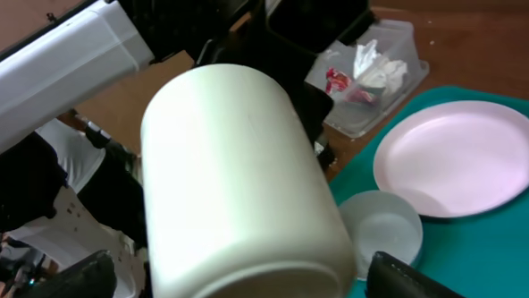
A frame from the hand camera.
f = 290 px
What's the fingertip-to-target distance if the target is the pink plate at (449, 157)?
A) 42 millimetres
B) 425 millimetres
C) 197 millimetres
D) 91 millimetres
B
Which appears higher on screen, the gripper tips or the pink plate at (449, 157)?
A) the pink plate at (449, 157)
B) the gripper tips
A
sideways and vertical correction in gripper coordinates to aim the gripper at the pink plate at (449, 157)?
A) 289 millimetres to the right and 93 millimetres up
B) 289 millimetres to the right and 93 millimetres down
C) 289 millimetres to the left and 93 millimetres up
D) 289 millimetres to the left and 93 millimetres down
B
